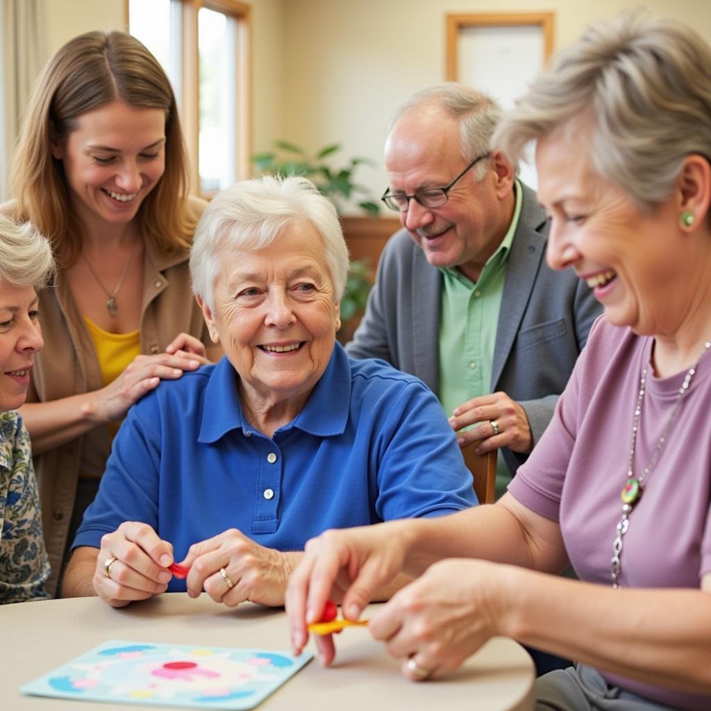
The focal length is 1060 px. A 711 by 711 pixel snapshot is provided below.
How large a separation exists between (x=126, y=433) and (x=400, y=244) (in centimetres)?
127

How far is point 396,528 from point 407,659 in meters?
0.19

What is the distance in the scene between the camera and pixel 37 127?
263cm

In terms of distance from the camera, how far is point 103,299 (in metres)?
2.76

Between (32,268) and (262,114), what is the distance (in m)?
7.00

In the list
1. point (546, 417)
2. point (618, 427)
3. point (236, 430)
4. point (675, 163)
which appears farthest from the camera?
point (546, 417)

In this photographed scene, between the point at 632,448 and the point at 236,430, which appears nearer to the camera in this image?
the point at 632,448

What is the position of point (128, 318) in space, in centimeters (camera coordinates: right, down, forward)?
(-60, -10, 279)

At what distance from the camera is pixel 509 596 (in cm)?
127

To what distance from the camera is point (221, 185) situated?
8.21m

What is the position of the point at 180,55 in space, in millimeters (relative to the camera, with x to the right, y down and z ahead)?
(-1201, -2066, 7289)

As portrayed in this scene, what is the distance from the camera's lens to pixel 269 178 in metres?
2.14

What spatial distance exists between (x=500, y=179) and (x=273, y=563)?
1531mm

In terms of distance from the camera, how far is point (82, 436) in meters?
2.67

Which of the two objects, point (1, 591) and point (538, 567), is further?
point (1, 591)

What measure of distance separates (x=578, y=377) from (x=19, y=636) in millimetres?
942

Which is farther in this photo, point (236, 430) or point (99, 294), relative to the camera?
point (99, 294)

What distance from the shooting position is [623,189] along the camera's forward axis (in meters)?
1.34

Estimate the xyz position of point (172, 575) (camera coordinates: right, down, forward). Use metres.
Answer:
(-0.32, 0.38, 1.83)

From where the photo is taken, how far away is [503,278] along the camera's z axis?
2908mm

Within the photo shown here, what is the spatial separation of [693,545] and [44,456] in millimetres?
1766

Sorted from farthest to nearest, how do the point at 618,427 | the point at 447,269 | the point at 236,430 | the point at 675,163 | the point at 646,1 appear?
the point at 646,1, the point at 447,269, the point at 236,430, the point at 618,427, the point at 675,163

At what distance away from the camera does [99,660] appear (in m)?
1.46
